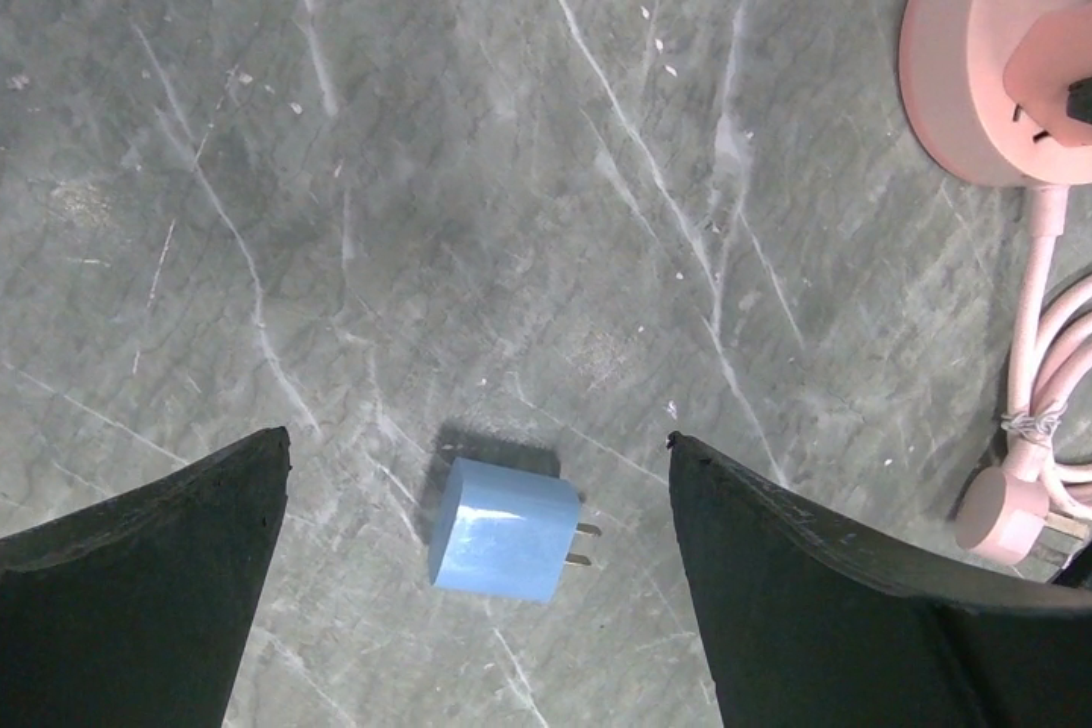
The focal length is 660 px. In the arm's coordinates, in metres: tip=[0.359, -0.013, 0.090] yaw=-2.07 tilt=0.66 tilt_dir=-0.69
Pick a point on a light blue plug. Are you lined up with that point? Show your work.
Light blue plug: pixel (507, 514)
Going straight down, the gripper lands at: (451, 364)
Offset right in the picture ≈ 0.016 m
Offset up in the picture ≈ -0.045 m
Picture right, in the arm's axes = (cos(yaw), sin(yaw)) = (cos(-2.07), sin(-2.07)) = (-0.479, -0.878)
Picture up, in the arm's axes = (-sin(yaw), cos(yaw)) = (0.878, -0.479)
Move = offset right * picture right + offset up * picture up = 0.016 * (-0.479, -0.878) + (-0.045) * (0.878, -0.479) = (-0.047, 0.008) m
New position = tip + move = (0.359, -0.013) + (-0.047, 0.008) = (0.312, -0.005) m
Length of the move = sqrt((-0.047)^2 + 0.008^2) = 0.048 m
Lined up (within 0.02 m)? 0.048 >= 0.02, so no
